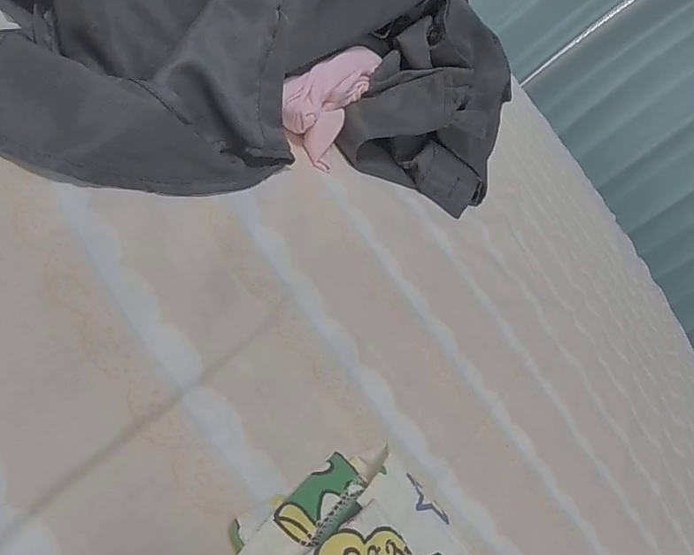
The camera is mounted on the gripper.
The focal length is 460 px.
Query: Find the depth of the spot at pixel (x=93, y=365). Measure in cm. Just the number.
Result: 15.0
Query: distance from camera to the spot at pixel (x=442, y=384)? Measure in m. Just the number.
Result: 0.250
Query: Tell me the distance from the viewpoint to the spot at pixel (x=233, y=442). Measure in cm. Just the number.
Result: 16.3
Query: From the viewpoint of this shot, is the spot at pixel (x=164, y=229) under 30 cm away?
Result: Yes.
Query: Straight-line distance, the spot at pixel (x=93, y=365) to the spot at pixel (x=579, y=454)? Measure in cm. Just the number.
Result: 31.8
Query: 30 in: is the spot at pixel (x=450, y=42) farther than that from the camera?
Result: No.
